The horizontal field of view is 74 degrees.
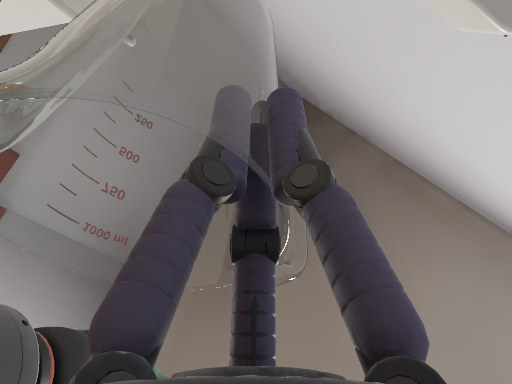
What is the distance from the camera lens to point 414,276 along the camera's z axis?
1.757 metres

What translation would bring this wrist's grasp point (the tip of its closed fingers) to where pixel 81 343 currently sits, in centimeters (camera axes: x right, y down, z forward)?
(-11.8, 12.5, 10.1)

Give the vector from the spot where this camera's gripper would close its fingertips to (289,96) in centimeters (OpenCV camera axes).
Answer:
(1.1, -1.1, -0.7)

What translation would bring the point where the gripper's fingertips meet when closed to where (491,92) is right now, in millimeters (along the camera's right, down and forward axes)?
(459, -171, 537)

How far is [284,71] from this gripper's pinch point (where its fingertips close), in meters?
3.135

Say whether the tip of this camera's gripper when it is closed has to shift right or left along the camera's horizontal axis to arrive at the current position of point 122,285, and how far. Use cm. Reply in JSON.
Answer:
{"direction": "left", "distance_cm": 2.6}

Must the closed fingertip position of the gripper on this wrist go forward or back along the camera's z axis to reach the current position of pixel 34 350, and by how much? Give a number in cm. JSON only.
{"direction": "forward", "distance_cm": 5.1}

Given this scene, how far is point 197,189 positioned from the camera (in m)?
0.085

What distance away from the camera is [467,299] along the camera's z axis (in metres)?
1.522

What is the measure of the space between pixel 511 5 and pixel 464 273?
1789 millimetres

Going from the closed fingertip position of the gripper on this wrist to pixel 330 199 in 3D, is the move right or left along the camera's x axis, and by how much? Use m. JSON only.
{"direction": "right", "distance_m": 0.018}

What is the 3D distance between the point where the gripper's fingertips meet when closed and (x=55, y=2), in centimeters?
44.0

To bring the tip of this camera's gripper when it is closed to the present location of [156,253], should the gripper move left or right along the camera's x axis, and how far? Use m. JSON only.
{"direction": "left", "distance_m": 0.021}

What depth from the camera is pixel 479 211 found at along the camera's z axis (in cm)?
164.2

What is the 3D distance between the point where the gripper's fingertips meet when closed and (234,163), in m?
0.034

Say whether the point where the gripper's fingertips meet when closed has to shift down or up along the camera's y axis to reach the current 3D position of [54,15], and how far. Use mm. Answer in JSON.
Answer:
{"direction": "up", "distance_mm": 304}

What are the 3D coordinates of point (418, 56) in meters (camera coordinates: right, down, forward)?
(0.372, -0.310, 0.779)

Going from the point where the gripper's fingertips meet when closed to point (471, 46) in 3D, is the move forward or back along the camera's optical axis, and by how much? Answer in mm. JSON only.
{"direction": "forward", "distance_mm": 463}

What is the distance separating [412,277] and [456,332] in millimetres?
332

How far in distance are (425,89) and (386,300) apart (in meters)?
0.990
